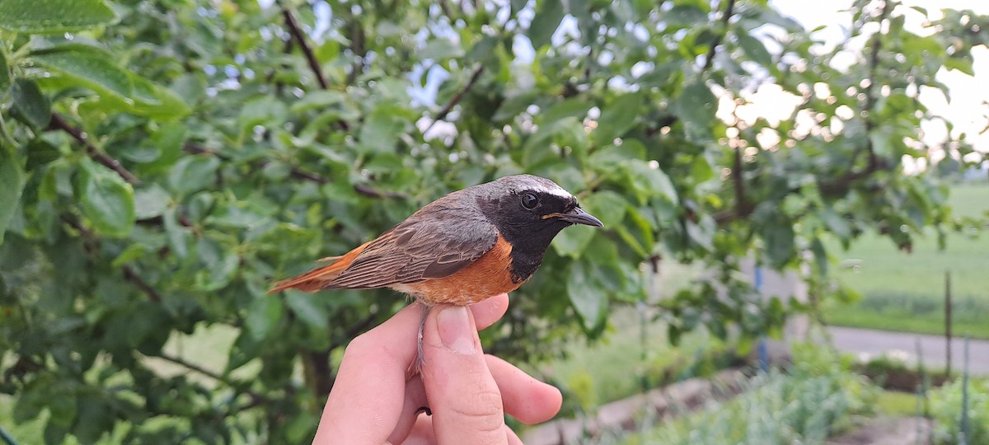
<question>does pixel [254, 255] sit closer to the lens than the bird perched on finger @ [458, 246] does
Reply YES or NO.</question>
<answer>NO</answer>
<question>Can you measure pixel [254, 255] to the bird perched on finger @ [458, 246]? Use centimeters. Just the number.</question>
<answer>14</answer>
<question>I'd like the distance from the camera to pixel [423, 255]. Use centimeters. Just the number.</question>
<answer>25</answer>
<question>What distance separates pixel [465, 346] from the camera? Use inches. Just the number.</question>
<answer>11</answer>
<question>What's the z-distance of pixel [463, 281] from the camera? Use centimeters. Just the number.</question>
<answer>25</answer>
